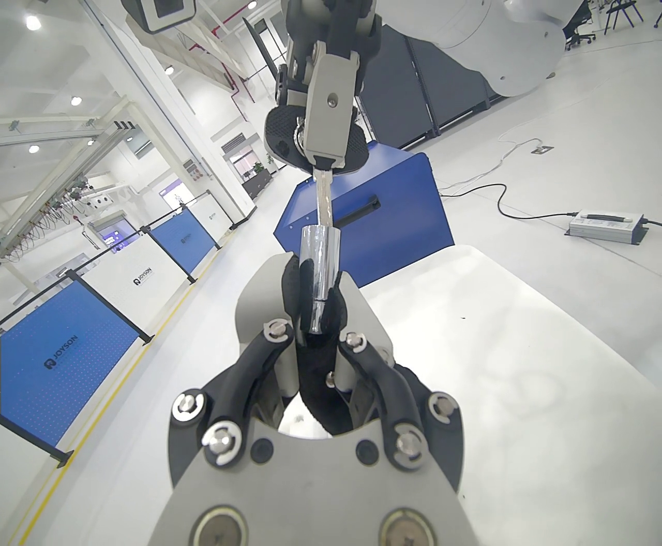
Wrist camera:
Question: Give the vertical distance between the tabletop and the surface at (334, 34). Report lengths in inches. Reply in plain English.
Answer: It's 15.2 inches up.

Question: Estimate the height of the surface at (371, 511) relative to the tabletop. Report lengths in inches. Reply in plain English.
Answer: Its height is 11.3 inches.

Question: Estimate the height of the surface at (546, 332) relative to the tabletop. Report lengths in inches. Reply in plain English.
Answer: It's 0.0 inches up.

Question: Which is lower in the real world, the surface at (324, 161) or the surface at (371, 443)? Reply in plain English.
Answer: It's the surface at (371, 443).

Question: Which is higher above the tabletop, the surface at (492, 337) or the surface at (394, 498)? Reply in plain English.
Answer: It's the surface at (394, 498).

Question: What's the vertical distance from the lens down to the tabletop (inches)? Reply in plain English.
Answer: The camera is at 13.9 inches.

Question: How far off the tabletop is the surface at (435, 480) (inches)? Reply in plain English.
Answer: Its height is 10.9 inches.

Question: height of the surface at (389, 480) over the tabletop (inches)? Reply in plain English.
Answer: It's 11.2 inches up.

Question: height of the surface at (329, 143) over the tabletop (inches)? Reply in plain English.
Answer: Its height is 13.7 inches.

